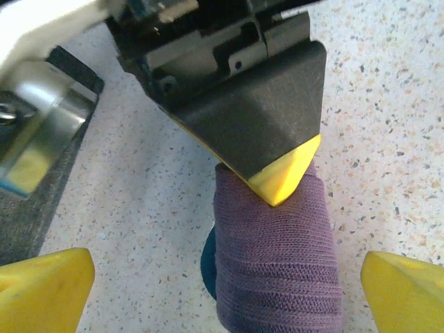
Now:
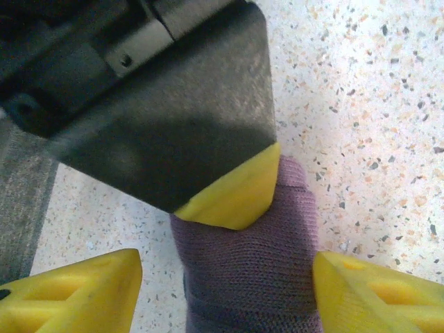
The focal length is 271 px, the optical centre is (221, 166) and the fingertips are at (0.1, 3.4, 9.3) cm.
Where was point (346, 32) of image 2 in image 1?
[334, 68]
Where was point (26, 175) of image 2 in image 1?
[43, 171]
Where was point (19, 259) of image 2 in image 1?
[25, 251]
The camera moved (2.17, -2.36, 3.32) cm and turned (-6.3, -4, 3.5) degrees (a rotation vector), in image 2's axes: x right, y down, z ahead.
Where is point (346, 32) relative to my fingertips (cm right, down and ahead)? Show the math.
Same point in image 1: (334, 68)
Lens distortion: small, but the shift is too small to rely on once the turn is undone
Depth ≈ 14.2 cm
Right of the camera = (x - centre x) * depth / focal length = (346 - 221) * 14.2 / 271 = 6.5 cm
Down from the camera = (y - centre y) * depth / focal length = (32 - 166) * 14.2 / 271 = -7.0 cm
From the fingertips = (right, down, depth) - fingertips = (6.5, -7.0, 14.2) - (0.1, 3.4, 9.3) = (6.4, -10.4, 4.9) cm
Is that point where the fingertips would close? no
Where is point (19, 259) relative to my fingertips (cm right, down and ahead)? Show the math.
Same point in image 1: (25, 251)
Lens distortion: small
Without the rotation = (25, 251) rotated by (6.3, 4, -3.5) degrees = (62, 227)
Shift in x = 62 - 19 = 43 px
Pixels from centre = 62 - 221 = -159 px
Depth = (focal length * move right - pixels from centre * move ahead) / shift = (271 * 2.17 - (-159) * 3.32) / 43 = (588.07 - (-527.88)) / 43 = 1115.95 / 43 = 26.0 cm
Right of the camera ≈ -19.7 cm
Down from the camera ≈ 9.1 cm
From the fingertips = (right, down, depth) - fingertips = (-19.7, 9.1, 26.0) - (0.1, 3.4, 9.3) = (-19.8, 5.7, 16.7) cm
Is that point where the fingertips would close? no
